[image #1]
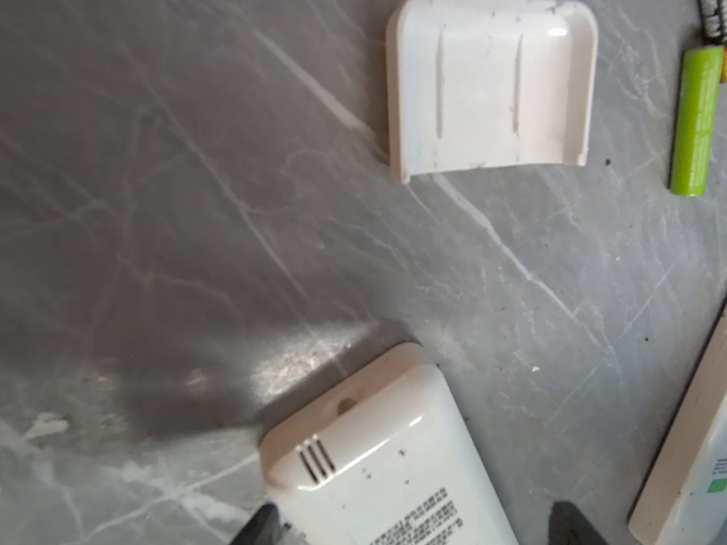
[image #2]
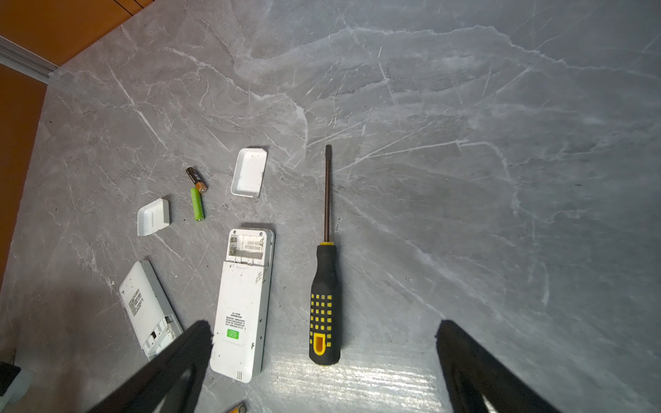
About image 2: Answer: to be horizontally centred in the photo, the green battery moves right.
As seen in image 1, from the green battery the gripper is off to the left.
